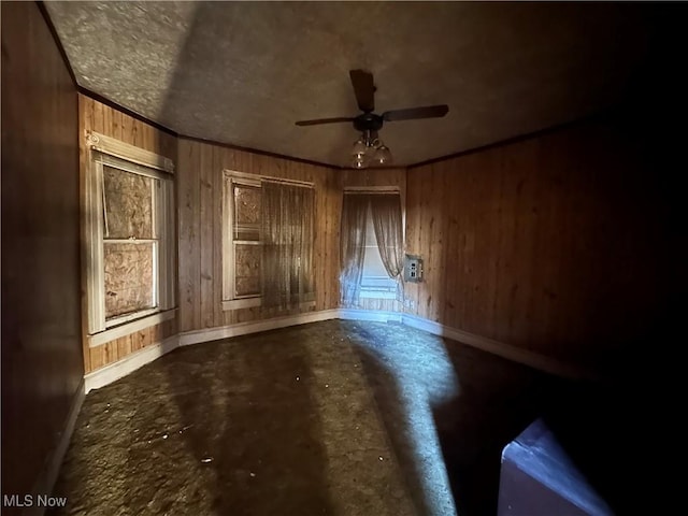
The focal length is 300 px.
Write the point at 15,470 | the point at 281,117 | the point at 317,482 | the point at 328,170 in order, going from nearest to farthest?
the point at 15,470
the point at 317,482
the point at 281,117
the point at 328,170

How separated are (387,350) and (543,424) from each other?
2277mm

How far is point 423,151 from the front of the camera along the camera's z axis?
378 cm

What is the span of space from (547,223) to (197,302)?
3918 millimetres

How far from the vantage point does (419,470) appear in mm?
1644

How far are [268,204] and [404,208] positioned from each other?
1.98 metres

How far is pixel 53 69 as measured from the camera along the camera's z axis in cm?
175

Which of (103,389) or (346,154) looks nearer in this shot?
(103,389)

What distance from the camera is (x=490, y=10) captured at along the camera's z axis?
5.24 feet

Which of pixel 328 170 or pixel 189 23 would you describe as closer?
pixel 189 23

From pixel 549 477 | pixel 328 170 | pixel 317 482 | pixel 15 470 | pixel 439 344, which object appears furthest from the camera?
pixel 328 170

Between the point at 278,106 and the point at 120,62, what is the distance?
116 centimetres

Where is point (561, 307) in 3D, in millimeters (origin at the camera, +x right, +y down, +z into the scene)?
(2122, 487, 2918)

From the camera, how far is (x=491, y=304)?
3.50 meters

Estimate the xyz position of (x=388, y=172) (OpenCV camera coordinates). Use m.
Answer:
(0.67, -1.28, 4.49)

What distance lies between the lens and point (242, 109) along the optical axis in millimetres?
2758

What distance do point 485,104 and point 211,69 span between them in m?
2.22

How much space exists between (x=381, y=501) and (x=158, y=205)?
3160 millimetres

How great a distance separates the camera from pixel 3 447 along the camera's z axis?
108 cm

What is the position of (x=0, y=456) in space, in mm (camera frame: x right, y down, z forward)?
(-1208, 698, 1053)

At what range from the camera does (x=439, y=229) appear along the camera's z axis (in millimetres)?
4070

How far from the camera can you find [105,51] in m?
1.92
